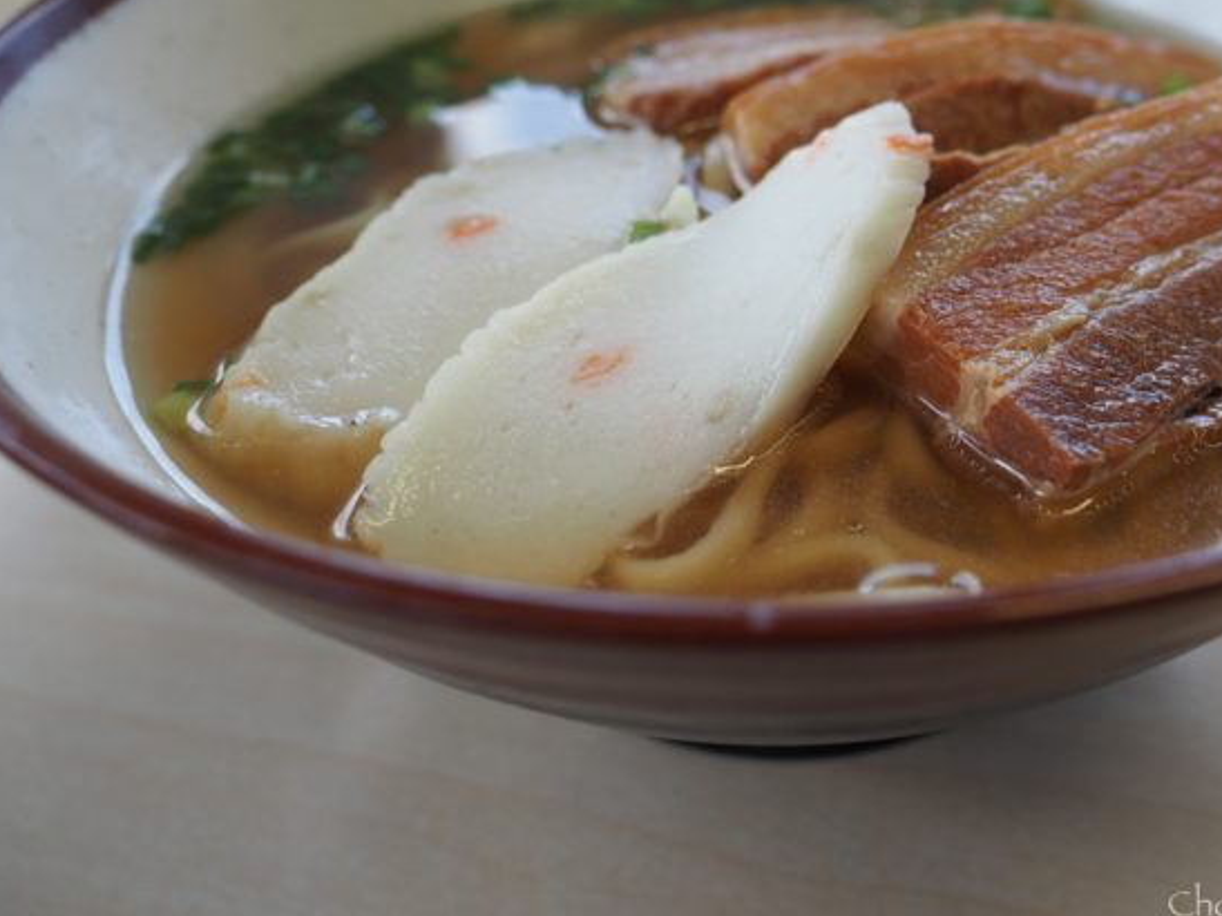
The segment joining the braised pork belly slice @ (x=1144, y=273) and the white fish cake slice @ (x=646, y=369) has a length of 2.3 in.
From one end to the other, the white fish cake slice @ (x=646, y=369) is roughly 2.8 in.
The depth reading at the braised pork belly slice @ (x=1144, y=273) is 9.5 in.
